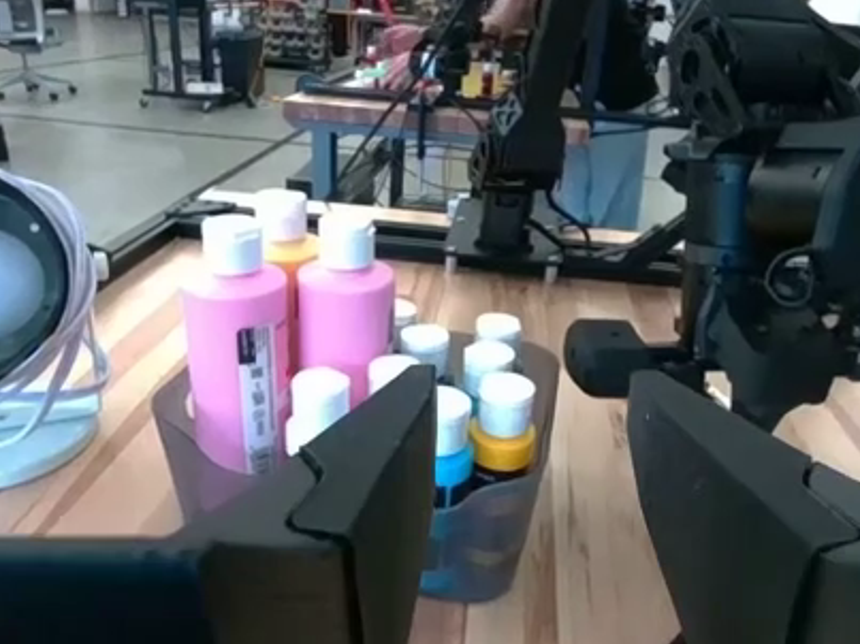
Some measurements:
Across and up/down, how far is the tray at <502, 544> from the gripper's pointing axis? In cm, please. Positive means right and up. (0.3, -17.0)
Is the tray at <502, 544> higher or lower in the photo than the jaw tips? lower
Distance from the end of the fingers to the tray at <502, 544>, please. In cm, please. 24.1
